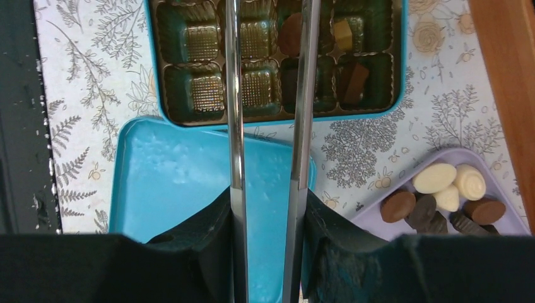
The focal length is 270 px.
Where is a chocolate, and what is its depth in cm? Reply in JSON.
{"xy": [398, 204], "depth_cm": 25.8}
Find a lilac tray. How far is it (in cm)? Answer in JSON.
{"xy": [510, 225], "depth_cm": 28.6}
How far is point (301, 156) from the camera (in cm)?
9.9
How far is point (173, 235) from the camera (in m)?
0.077
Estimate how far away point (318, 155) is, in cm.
26.7
